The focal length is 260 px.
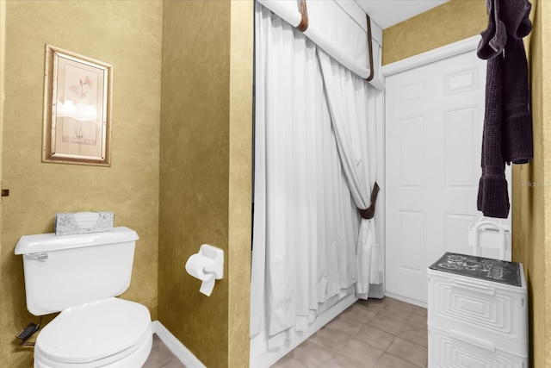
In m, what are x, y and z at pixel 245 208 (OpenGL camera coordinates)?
(-0.16, -0.13, -1.38)

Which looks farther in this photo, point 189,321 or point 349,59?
point 349,59

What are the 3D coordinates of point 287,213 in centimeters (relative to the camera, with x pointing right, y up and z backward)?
(8, -19, -170)

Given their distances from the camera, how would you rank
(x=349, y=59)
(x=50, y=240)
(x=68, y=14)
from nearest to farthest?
(x=50, y=240)
(x=68, y=14)
(x=349, y=59)

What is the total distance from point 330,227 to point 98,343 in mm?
1560

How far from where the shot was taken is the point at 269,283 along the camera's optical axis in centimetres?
158

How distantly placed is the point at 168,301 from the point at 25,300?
2.46 ft

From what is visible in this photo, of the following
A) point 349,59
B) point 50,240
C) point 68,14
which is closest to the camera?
point 50,240

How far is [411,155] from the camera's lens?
248 centimetres

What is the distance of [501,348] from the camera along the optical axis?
1.11 meters

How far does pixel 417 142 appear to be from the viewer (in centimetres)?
245

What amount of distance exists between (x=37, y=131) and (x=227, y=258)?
4.22 ft

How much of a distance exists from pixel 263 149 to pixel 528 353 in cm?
154

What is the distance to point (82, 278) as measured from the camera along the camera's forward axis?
1.36 m

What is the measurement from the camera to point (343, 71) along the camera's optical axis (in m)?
2.19

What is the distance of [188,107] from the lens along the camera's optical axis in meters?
1.62

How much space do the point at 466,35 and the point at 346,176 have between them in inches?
60.5

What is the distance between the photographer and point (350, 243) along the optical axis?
2.29 m

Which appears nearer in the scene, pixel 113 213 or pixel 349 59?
pixel 113 213

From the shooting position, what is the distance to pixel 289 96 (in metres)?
1.70

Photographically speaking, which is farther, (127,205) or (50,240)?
(127,205)

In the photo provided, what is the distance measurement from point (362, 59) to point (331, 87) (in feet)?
1.98

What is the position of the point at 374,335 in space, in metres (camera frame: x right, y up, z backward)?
(0.73, -1.12, -1.91)
